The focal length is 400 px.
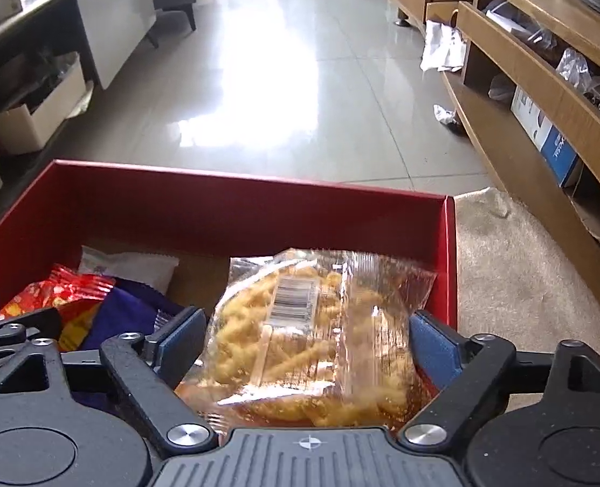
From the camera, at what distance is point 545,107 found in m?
0.416

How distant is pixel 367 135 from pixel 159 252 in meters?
0.650

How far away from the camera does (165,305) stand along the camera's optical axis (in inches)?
8.65

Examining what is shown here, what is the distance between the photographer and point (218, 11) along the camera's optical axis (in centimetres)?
154.8

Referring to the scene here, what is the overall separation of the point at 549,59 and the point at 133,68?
1.196 m

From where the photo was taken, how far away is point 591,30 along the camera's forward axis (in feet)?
1.045

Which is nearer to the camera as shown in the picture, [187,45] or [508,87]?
[508,87]

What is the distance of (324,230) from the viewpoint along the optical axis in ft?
0.761

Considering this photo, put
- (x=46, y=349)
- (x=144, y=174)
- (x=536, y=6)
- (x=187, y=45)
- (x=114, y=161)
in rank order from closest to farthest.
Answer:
1. (x=46, y=349)
2. (x=144, y=174)
3. (x=536, y=6)
4. (x=114, y=161)
5. (x=187, y=45)

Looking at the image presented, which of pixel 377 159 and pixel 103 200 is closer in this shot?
pixel 103 200

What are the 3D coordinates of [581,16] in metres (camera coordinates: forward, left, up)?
(0.361, -0.361, 0.287)

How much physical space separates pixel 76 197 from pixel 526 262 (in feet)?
1.067

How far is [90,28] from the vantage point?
2.453 ft

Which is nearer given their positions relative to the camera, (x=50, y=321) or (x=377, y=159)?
(x=50, y=321)

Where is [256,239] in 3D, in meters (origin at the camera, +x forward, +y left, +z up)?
(0.250, 0.027, 0.002)

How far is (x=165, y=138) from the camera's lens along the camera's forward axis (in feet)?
2.830

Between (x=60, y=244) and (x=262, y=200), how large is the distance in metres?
0.164

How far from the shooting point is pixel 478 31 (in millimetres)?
558

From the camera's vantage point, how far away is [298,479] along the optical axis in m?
0.049

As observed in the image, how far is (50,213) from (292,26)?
135.2cm

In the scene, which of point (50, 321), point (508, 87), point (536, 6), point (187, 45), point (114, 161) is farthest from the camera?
point (187, 45)

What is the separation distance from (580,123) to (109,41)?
3.374 ft

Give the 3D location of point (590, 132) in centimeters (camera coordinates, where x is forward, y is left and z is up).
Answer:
(33.7, -31.0, 11.5)
